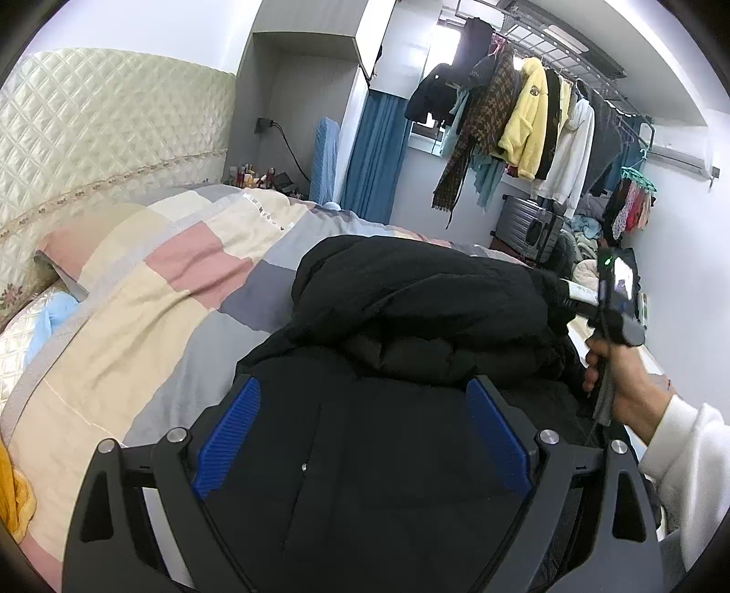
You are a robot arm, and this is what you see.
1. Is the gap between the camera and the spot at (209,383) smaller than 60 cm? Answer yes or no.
yes
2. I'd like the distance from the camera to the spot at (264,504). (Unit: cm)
about 15.5 cm
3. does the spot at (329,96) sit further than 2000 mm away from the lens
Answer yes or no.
no
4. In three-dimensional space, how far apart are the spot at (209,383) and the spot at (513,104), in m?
about 1.549 m
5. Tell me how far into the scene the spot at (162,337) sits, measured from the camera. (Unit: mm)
about 290 mm
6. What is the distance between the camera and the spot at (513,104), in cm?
about 96.4 cm
